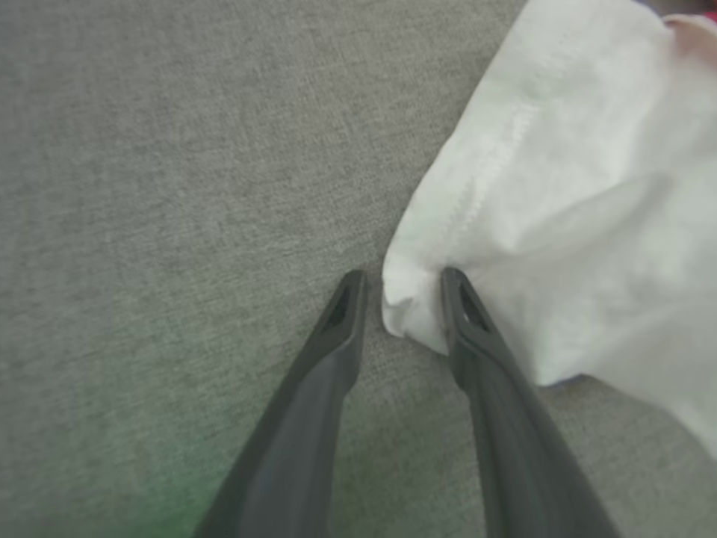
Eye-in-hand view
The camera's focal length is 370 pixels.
camera depth of the spot at pixel (x=19, y=40) (centimetres):
10
the spot at pixel (x=536, y=30) z distance from camera (centimetres):
9
Euclidean distance the spot at pixel (x=597, y=335) to the spot at pixel (x=466, y=453) (centimetres):
4
the spot at pixel (x=19, y=185) distance from the spot at pixel (x=546, y=243) (centimetres):
13
viewer distance to the spot at pixel (x=466, y=453) (centimetres):
9
